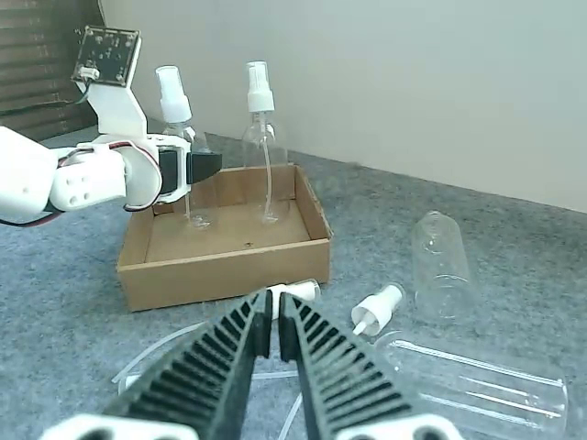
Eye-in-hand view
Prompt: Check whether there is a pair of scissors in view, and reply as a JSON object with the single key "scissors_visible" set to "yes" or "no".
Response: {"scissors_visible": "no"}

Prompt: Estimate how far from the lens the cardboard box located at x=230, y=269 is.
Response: Around 29.8 cm.

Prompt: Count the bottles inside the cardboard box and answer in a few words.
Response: Two bottles

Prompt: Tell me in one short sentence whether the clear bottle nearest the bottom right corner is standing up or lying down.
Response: It is lying on its side.

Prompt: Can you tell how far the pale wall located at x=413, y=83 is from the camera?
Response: Around 43.4 cm.

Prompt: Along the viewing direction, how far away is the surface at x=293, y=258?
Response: Around 30.4 cm.

